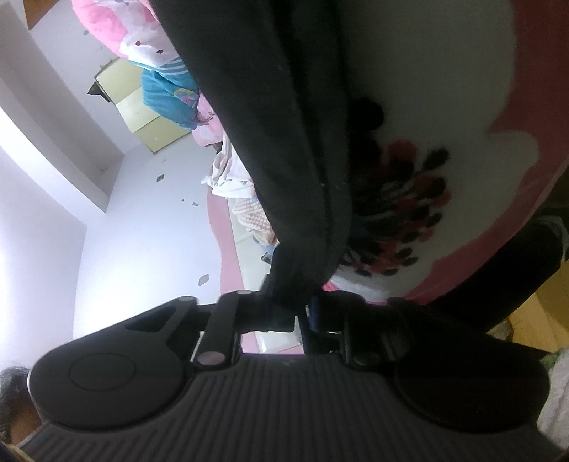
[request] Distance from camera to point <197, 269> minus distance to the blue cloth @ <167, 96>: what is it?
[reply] That's about 2.3 feet.
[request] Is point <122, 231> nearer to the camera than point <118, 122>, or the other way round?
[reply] Point <122, 231> is closer.
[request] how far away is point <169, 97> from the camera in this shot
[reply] Maybe 2.9 feet.
